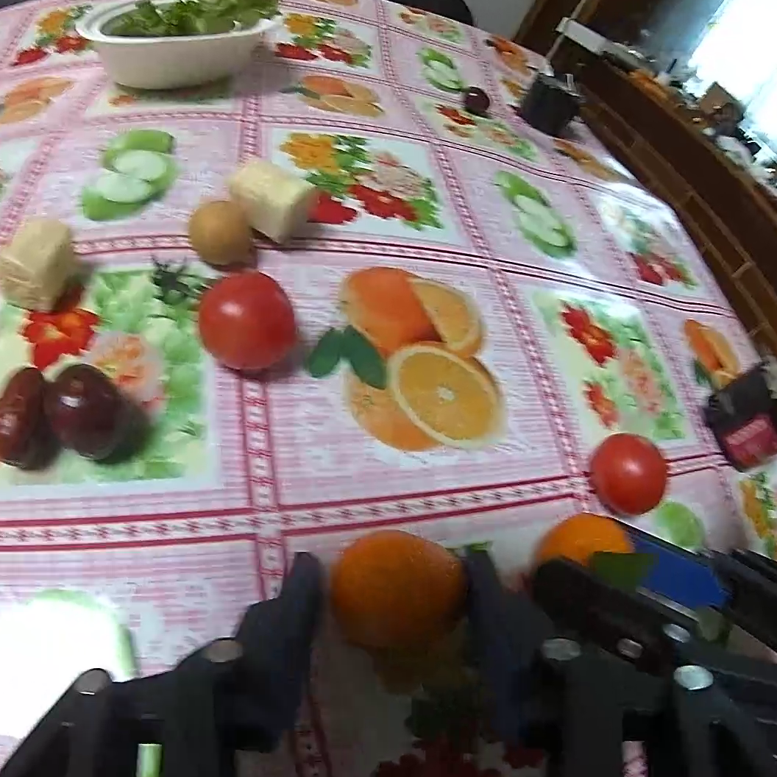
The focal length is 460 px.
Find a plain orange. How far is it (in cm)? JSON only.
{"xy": [398, 591], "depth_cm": 10.3}
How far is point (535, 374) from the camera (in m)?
0.194
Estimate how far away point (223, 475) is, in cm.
13.2
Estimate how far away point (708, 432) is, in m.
0.231
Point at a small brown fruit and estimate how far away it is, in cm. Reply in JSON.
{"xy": [221, 222], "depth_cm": 15.1}
